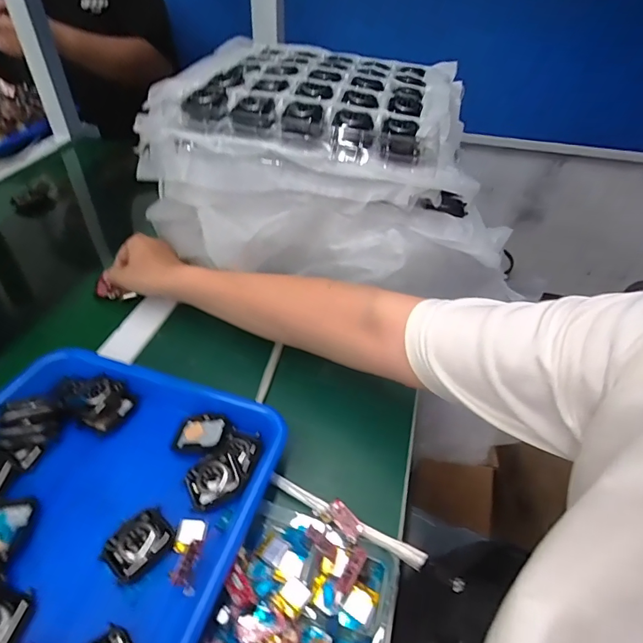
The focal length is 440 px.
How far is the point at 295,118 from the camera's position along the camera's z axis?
15.81 inches

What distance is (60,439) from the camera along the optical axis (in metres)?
0.354

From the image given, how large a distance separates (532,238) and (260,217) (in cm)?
100.0

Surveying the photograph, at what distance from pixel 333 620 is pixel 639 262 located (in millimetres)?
1312

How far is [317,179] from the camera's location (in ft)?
1.347

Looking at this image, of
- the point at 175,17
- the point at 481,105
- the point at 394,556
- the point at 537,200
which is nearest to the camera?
the point at 394,556

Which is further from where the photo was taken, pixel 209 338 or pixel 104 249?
pixel 104 249

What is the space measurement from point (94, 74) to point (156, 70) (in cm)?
12.2

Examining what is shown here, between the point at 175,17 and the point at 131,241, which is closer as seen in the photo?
the point at 131,241

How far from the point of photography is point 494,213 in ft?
3.850

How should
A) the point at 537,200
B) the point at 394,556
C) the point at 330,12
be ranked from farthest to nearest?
the point at 537,200
the point at 330,12
the point at 394,556

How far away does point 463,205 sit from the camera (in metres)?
0.452

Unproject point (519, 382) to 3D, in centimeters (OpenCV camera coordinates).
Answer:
(12.3, 3.8, 27.0)

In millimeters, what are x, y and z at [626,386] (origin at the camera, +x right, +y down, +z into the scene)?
(153, 33, 218)

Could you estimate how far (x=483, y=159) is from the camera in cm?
104.4

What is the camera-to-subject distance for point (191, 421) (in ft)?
1.240

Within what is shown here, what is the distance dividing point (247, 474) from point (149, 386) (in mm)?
126

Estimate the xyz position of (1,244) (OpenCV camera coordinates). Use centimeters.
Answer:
(-93.8, -22.5, 127.9)

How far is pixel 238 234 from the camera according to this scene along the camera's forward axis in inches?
17.53

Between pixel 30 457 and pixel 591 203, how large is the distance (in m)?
1.222

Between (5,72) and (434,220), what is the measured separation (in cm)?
113.0

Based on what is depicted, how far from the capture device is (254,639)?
27.0 cm

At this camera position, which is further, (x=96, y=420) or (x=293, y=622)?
(x=96, y=420)
